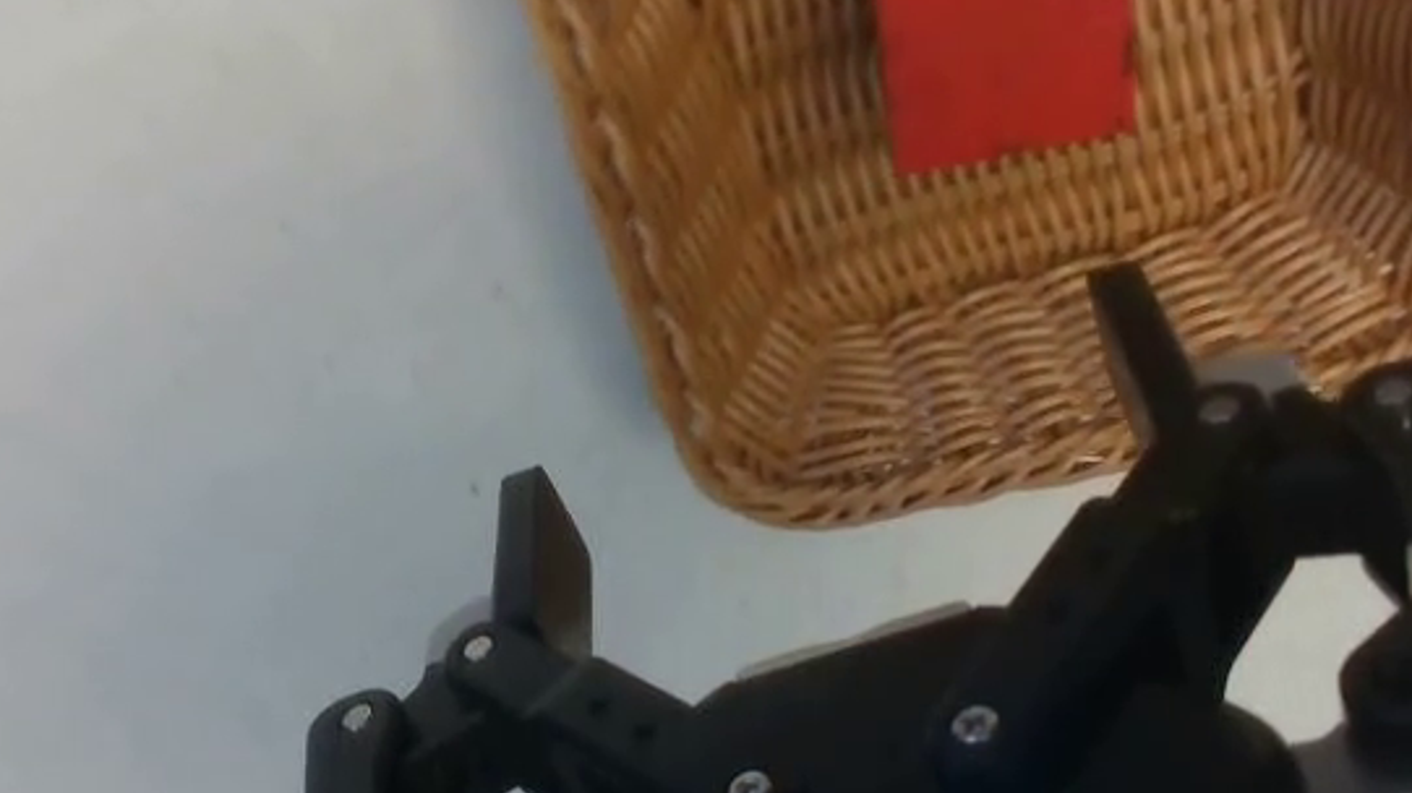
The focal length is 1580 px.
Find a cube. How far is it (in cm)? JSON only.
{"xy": [1008, 63], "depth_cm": 31.6}
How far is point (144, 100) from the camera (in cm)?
40.1
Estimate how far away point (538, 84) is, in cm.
39.5
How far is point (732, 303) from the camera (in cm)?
39.3
